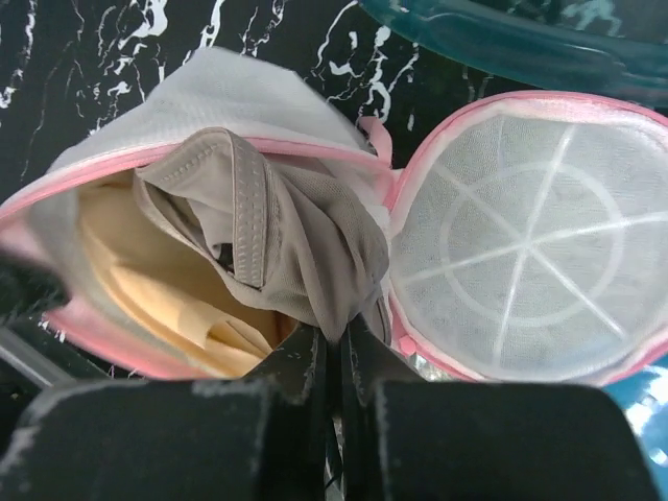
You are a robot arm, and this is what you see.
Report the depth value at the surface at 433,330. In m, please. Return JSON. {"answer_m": 0.214}
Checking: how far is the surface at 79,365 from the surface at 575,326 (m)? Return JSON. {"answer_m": 0.389}
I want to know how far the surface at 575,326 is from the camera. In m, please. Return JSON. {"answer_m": 0.203}
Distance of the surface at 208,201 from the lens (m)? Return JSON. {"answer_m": 0.115}
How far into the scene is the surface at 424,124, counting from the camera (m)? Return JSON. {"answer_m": 0.262}
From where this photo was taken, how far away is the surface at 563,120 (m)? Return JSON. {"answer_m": 0.181}
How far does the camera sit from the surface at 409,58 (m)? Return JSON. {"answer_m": 0.261}
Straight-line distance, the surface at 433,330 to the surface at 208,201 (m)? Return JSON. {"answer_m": 0.142}
